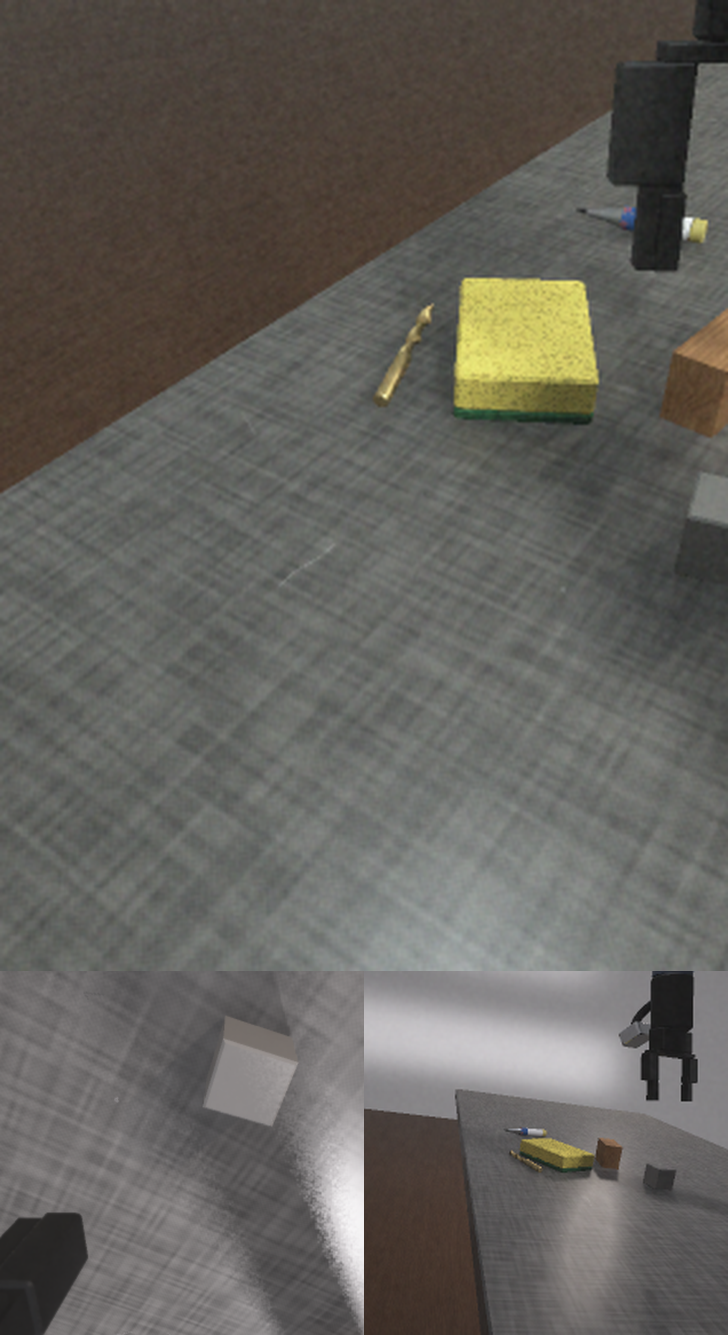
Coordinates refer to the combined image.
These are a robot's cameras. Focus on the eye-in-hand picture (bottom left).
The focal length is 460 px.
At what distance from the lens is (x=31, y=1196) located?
0.958 ft

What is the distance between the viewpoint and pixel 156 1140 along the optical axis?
26.0cm

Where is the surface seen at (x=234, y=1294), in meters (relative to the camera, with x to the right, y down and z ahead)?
(0.038, 0.103, 0.326)

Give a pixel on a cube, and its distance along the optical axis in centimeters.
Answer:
[250,1072], 19.5 centimeters

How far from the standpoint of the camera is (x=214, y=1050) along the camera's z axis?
0.23 meters

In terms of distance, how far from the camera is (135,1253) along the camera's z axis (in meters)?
0.31

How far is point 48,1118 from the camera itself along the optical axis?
260mm

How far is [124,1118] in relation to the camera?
0.834 ft

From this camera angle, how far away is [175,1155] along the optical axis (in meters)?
0.26

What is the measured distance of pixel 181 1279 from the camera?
322 millimetres
